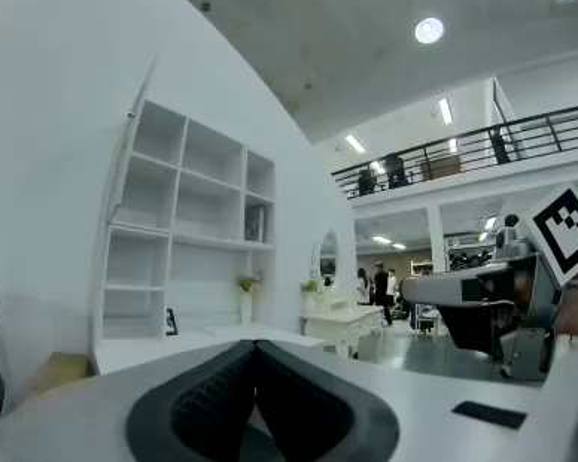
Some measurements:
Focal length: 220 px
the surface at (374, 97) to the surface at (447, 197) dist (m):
3.18
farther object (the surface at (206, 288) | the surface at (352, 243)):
surface at (352, 243)
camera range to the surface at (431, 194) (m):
4.11
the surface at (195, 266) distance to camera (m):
1.25
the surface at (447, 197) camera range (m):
3.91
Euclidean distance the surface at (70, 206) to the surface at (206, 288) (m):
0.87
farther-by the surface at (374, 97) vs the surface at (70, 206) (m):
4.51
